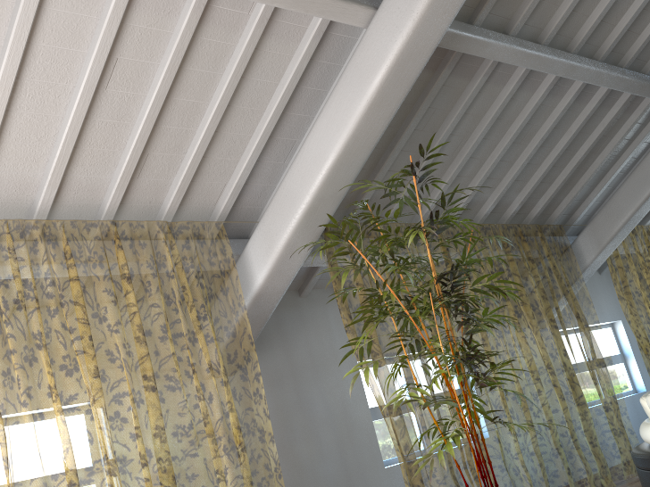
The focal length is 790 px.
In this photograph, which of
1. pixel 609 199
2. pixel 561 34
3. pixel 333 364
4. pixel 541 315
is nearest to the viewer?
pixel 561 34

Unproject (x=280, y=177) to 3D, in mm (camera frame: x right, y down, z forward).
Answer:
(-315, -468, 5640)

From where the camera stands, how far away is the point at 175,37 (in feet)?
14.0

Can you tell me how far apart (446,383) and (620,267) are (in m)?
15.1

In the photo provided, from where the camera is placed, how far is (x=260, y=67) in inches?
189

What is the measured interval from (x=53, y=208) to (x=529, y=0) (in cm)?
354

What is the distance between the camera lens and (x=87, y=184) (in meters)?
4.75

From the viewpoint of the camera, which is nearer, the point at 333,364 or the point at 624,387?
the point at 333,364

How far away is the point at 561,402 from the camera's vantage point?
14.0 meters

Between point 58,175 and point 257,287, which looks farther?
point 257,287

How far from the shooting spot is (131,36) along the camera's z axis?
4.17 metres

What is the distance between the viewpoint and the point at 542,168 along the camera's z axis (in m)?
7.48

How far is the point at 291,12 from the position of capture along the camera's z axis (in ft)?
15.2

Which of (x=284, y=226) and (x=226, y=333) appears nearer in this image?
(x=284, y=226)

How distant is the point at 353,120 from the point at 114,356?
22.3 ft

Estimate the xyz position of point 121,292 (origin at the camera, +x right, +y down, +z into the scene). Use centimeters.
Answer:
(-274, 66, 1070)

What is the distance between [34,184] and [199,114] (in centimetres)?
104

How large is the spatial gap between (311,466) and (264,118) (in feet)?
9.31

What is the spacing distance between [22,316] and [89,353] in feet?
20.8

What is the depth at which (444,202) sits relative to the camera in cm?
462

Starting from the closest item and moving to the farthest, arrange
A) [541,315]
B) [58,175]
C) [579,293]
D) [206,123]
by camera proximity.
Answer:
[58,175]
[206,123]
[541,315]
[579,293]

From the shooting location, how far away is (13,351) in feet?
34.8

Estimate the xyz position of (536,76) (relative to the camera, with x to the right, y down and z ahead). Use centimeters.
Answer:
(171, -136, 639)
